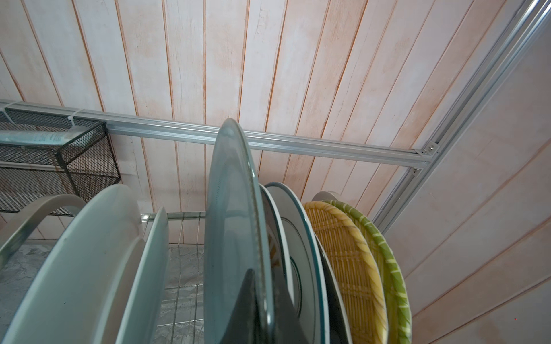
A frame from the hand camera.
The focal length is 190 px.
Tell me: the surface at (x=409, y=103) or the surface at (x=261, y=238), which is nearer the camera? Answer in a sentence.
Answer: The surface at (x=261, y=238) is nearer.
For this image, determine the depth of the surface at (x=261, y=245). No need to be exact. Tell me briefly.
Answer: Maybe 0.07m.
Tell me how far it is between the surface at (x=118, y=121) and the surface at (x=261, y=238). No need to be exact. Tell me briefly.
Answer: roughly 0.47m
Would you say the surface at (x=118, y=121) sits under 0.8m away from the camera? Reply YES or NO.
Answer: YES.
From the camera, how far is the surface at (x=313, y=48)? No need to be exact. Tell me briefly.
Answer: Roughly 0.38m.
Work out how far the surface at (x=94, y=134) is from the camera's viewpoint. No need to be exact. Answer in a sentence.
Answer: It's 0.38m away.
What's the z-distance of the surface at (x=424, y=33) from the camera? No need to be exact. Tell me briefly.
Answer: Roughly 0.37m.
